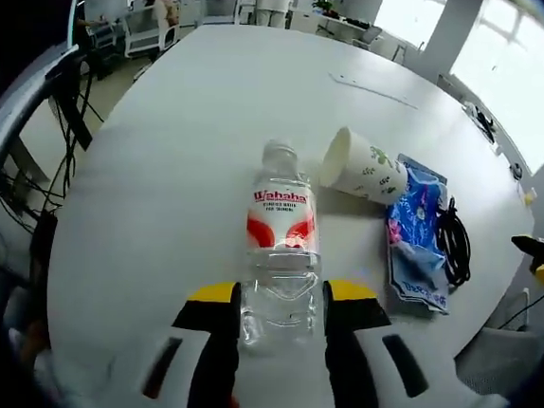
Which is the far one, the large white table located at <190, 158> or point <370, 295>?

large white table located at <190, 158>

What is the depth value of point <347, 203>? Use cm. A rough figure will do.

21

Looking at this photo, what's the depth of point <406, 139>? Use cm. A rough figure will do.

31

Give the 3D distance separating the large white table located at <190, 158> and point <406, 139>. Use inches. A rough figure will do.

15

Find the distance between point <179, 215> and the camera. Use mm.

176

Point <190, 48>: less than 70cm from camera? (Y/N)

Y.

